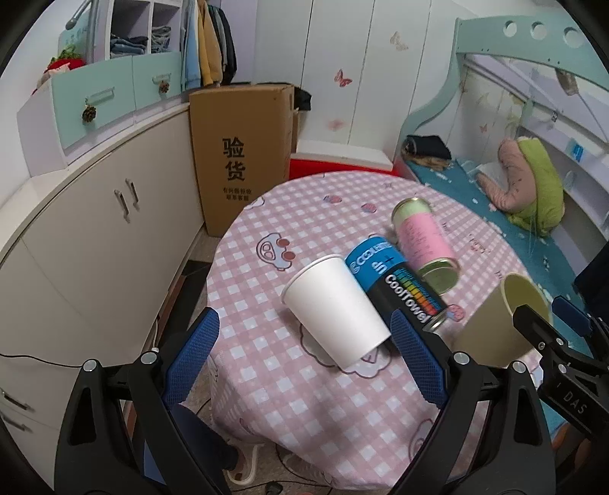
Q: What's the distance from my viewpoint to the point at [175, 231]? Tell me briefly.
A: The point at [175, 231] sits about 967 mm away.
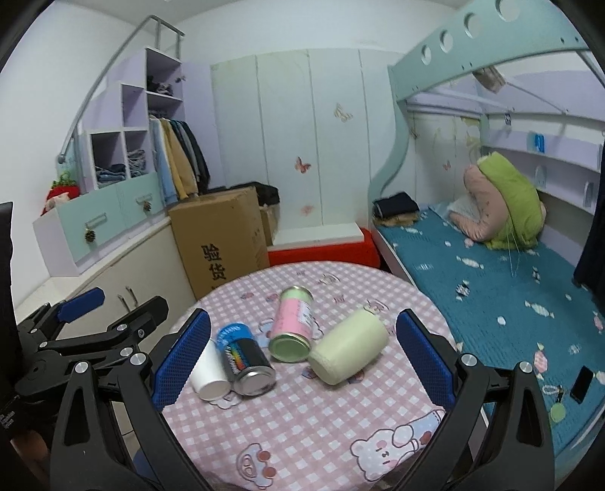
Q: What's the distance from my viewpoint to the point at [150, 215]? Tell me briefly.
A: The point at [150, 215] sits about 1101 mm away.
